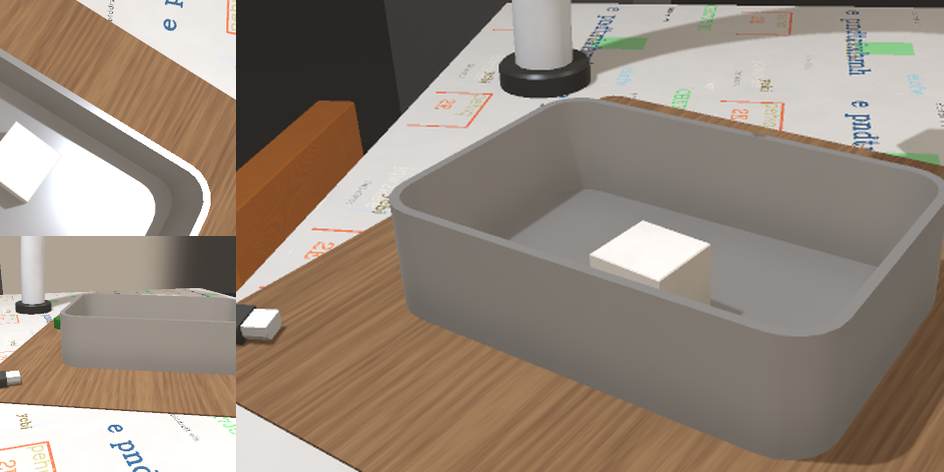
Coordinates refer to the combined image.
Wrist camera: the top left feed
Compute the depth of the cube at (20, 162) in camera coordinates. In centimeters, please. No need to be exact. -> Looks like 37 cm.
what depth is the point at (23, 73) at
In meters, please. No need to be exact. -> Maybe 0.37 m.
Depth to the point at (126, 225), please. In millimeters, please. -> About 434 mm.
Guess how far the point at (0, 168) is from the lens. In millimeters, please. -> Its depth is about 366 mm.
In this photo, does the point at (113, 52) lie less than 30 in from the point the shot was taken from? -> yep
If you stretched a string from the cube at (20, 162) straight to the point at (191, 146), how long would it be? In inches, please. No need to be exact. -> Roughly 7 in.
